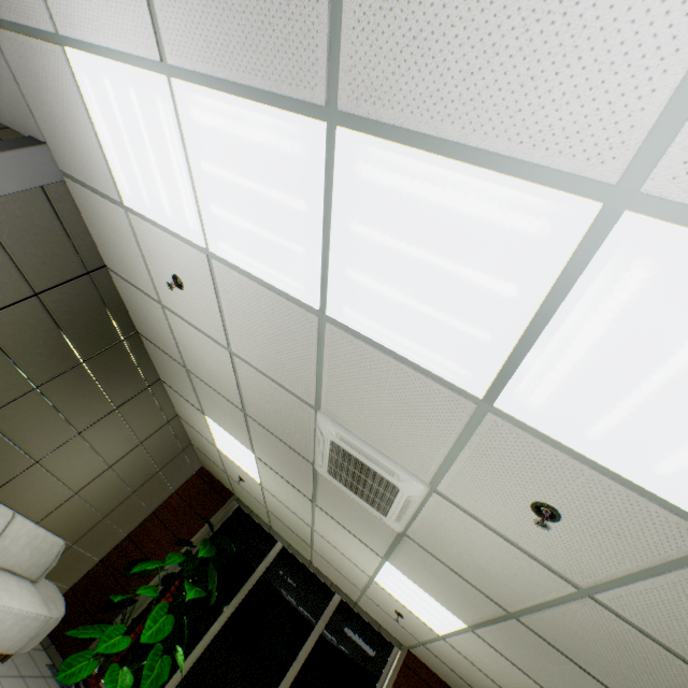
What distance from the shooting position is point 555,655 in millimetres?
2678

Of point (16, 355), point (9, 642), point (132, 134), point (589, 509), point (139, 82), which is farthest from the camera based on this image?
point (9, 642)

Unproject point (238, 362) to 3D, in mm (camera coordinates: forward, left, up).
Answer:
(3141, 967, -172)

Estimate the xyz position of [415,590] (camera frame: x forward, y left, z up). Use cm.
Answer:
(377, -78, -270)

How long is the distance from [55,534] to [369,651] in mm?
5183

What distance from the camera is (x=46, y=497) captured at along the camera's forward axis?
458 centimetres

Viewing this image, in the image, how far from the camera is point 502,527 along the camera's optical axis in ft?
7.02

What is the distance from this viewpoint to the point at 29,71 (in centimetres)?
243

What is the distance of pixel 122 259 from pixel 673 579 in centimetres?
456

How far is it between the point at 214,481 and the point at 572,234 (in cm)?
771

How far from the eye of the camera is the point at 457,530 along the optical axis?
2.49 metres

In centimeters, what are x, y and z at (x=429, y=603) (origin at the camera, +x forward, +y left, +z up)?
(374, -93, -282)

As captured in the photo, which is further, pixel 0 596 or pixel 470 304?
pixel 0 596

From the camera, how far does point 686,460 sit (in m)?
1.24

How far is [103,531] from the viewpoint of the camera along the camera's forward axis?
5.80 meters

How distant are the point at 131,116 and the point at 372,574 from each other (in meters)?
5.21

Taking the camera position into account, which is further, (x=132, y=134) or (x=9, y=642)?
(x=9, y=642)

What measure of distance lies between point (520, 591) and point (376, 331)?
222 cm

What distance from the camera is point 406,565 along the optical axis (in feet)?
11.5

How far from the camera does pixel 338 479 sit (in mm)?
3146

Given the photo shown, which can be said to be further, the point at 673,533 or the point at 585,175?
the point at 673,533

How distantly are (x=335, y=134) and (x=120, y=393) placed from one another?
4855 mm

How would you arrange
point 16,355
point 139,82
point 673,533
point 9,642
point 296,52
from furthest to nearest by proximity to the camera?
point 9,642
point 16,355
point 139,82
point 673,533
point 296,52
